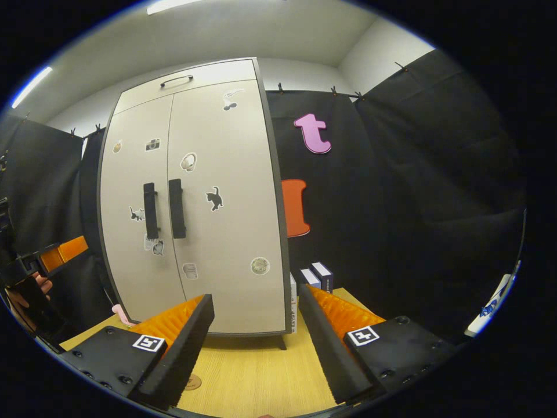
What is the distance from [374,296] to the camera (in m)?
0.940

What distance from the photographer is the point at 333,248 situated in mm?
941

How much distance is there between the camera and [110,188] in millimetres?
370

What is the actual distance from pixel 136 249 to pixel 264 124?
506 mm

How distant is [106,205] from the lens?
0.368 metres

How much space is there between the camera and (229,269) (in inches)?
15.72

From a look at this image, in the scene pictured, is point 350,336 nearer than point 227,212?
Yes

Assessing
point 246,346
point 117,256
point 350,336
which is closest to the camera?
point 350,336

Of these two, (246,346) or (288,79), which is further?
(288,79)

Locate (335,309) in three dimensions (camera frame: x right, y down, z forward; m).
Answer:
(0.041, 0.075, 0.105)

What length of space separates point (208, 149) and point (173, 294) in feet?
1.432

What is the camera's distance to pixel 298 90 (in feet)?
3.275

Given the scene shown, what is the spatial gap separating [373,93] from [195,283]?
4.700 ft

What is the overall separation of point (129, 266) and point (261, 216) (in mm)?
414

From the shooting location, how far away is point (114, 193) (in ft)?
1.221

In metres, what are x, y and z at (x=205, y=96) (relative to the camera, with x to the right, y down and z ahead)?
(-0.190, -0.367, 0.405)

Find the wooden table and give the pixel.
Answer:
(248, 371)

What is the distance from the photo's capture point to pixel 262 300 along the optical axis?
0.410 metres
